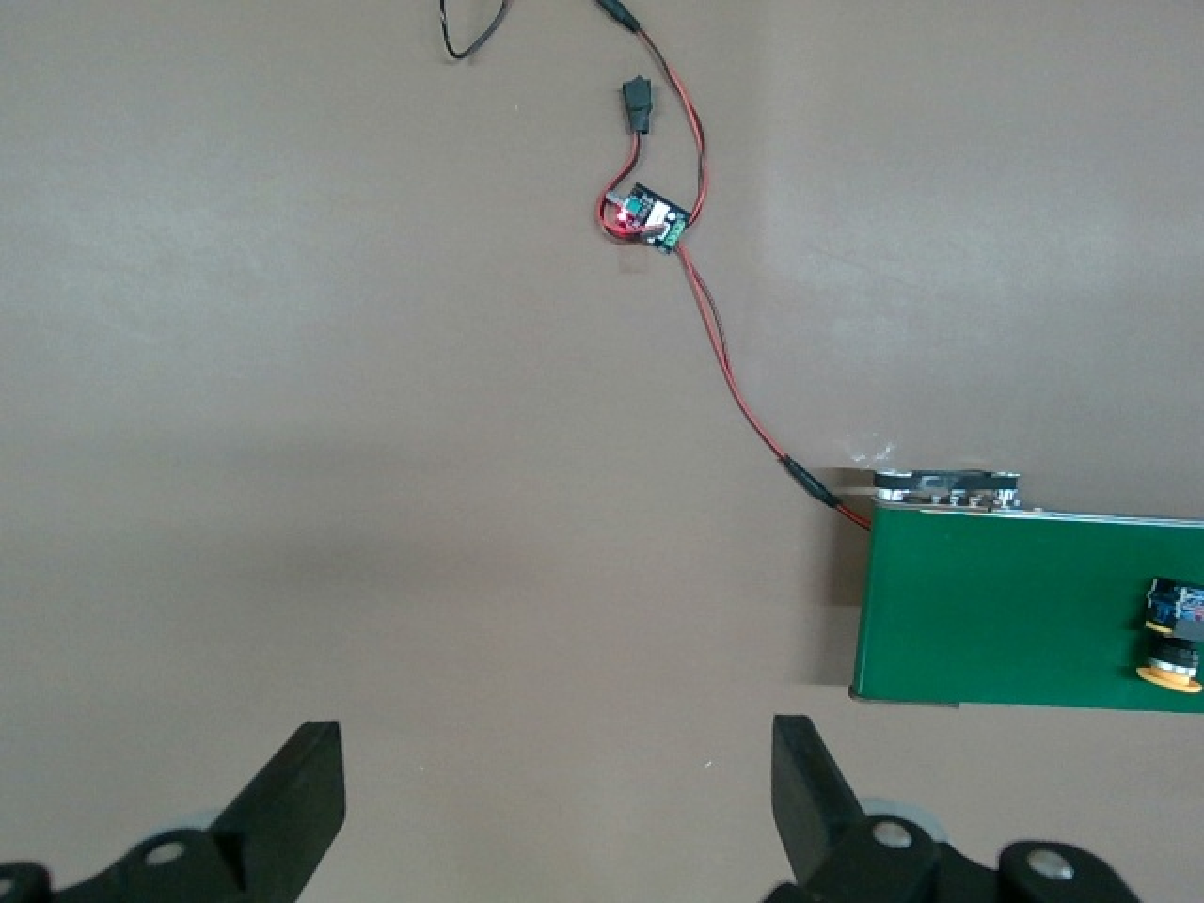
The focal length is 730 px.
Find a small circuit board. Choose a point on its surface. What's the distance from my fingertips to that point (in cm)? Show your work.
Where the fingertips would meet: pixel (562, 735), depth ~ 16.4 cm
Small circuit board: pixel (646, 211), depth ~ 55.6 cm
Ahead = object depth - fingertip depth = 55.6 - 16.4 = 39.2 cm
Right of the fingertips ~ 4.0 cm
Down from the fingertips ~ -25.2 cm
Straight-line distance = sqrt(ahead**2 + right**2 + down**2) = sqrt(39.2**2 + 4.0**2 + (-25.2)**2) = 46.8 cm
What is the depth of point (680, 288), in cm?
57.3
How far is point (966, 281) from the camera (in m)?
0.573
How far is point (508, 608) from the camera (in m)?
0.614
